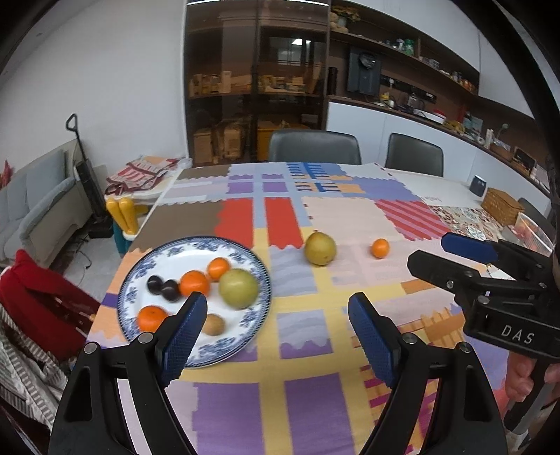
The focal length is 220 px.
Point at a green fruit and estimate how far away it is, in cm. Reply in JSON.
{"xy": [238, 288], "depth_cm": 23.3}
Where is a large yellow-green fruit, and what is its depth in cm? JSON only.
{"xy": [319, 248], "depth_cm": 29.7}
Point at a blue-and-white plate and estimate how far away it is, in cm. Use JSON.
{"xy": [174, 258], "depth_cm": 31.0}
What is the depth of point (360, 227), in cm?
40.9
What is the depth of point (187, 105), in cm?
100.0
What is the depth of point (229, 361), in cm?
20.1
